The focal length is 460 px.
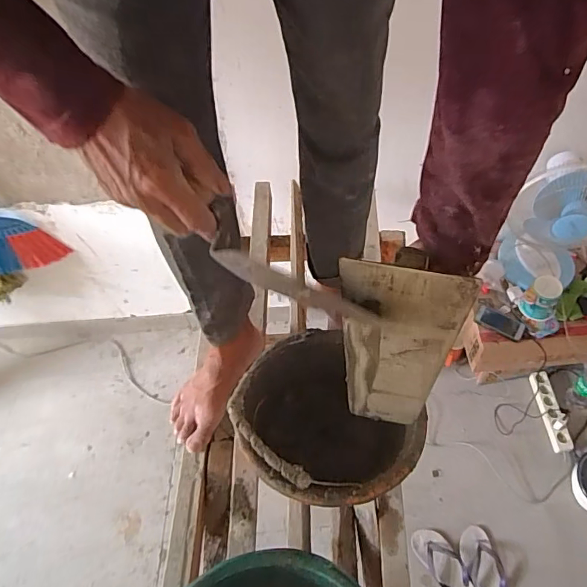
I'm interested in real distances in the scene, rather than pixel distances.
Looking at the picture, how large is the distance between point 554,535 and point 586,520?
0.374ft

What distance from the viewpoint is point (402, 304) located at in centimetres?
39.3

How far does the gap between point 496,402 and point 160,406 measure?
1198mm

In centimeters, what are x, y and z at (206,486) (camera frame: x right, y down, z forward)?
(-13.2, 30.4, 75.1)

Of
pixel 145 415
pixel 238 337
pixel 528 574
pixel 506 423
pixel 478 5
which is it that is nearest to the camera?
pixel 478 5

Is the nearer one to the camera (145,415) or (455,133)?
(455,133)

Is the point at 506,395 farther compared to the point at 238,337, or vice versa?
the point at 506,395

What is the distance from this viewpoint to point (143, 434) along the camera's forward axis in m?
1.660

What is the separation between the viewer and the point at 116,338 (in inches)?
75.01

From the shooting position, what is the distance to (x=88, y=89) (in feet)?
1.167

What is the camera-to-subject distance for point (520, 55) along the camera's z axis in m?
0.282

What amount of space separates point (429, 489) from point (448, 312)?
4.158 ft

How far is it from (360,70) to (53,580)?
153.8 cm

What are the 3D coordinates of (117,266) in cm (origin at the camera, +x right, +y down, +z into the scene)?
(-56.3, -8.7, 161.1)

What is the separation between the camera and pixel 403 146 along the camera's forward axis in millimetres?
1311

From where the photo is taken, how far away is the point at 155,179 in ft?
1.200

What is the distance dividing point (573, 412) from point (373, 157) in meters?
1.430

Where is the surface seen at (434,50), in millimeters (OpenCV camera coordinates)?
(381, -651, 1206)

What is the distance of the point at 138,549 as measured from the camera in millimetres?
1419

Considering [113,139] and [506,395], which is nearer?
[113,139]

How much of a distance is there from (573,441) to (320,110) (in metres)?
1.479

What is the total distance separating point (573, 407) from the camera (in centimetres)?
156.1

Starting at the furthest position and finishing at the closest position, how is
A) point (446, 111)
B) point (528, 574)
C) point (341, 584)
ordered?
point (528, 574)
point (341, 584)
point (446, 111)
